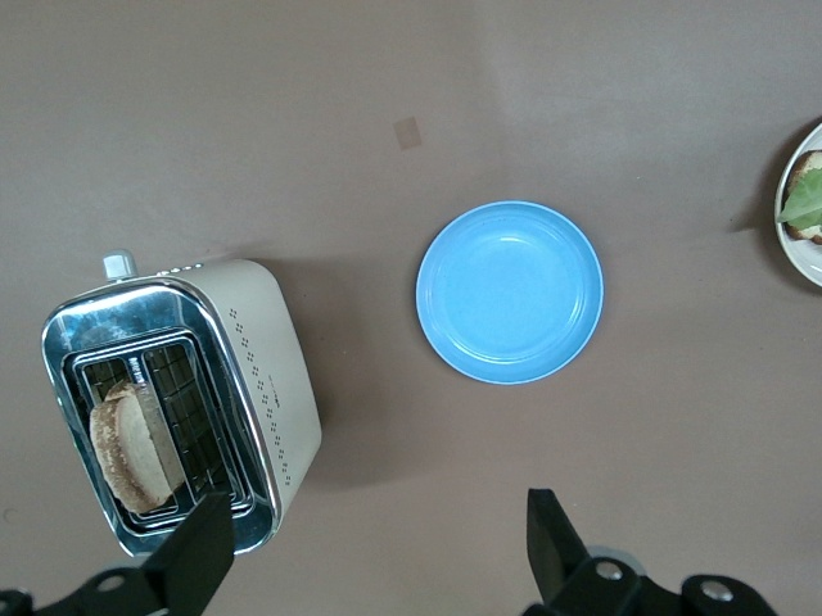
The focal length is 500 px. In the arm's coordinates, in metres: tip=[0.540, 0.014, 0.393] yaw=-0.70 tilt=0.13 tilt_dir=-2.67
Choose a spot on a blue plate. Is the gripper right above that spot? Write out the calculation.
Blue plate: at (509, 281)
Spot straight below the gripper: (423, 297)
Error right in the image: about 0.094 m
Error up in the image: about 0.014 m
Image right, in the arm's axes = (cos(yaw), sin(yaw)) = (cos(-0.70), sin(-0.70)) = (0.765, -0.644)
Image up, in the arm's axes = (-sin(yaw), cos(yaw)) = (0.644, 0.765)
Move = error right * image right + error up * image up = 0.094 * (0.765, -0.644) + 0.014 * (0.644, 0.765) = (0.081, -0.050) m
New position = tip + move = (0.540, 0.014) + (0.081, -0.050) = (0.621, -0.036) m
Distance to move = sqrt(0.081^2 + (-0.050)^2) = 0.095 m
Lined up (within 0.02 m)? 0.095 >= 0.02, so no
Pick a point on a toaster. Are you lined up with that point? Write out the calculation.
Toaster: at (201, 334)
Spot straight below the gripper: (423, 297)
Error right in the image: about -0.168 m
Error up in the image: about 0.002 m
Image right, in the arm's axes = (cos(yaw), sin(yaw)) = (cos(-0.70), sin(-0.70)) = (0.765, -0.644)
Image up, in the arm's axes = (-sin(yaw), cos(yaw)) = (0.644, 0.765)
Move = error right * image right + error up * image up = -0.168 * (0.765, -0.644) + 0.002 * (0.644, 0.765) = (-0.127, 0.110) m
New position = tip + move = (0.540, 0.014) + (-0.127, 0.110) = (0.413, 0.124) m
Distance to move = sqrt((-0.127)^2 + 0.110^2) = 0.168 m
Lined up (within 0.02 m)? 0.168 >= 0.02, so no
